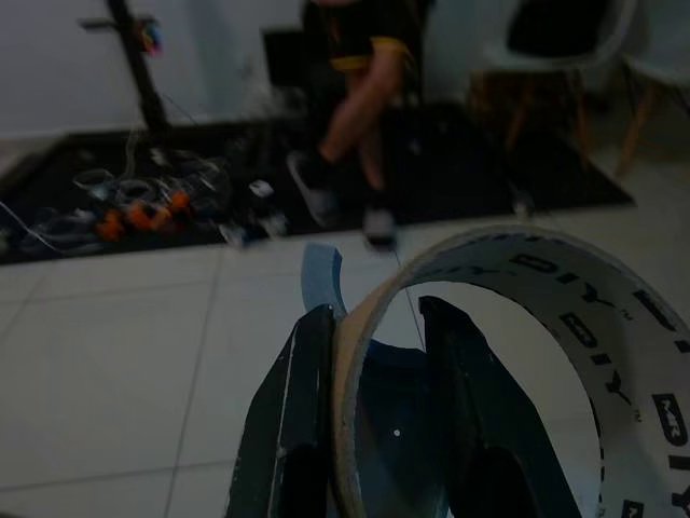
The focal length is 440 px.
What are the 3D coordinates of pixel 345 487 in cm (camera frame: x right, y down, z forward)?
(0.0, 3.4, 6.3)

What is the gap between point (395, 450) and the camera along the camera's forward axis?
0.097 m

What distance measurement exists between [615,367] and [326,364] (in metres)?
0.058

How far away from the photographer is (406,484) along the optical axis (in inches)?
3.71

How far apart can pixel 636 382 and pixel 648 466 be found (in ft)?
0.048

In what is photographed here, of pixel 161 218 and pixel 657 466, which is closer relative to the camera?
pixel 657 466

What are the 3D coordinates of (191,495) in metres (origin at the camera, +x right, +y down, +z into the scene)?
(-0.299, 0.469, 0.850)

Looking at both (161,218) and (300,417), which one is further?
(161,218)

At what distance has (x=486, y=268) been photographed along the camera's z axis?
0.092m

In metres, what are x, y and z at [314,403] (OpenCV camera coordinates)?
(-0.005, 0.023, 0.067)

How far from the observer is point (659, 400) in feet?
0.262

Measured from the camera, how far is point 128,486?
0.863m

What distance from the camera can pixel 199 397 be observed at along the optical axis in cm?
98.7

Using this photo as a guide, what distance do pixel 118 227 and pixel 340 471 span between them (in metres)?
1.549

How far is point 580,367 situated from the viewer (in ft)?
0.322

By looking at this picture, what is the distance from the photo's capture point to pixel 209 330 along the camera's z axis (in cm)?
113.1

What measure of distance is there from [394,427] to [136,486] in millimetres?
968

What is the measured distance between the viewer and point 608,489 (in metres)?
0.090

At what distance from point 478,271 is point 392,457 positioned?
44 mm
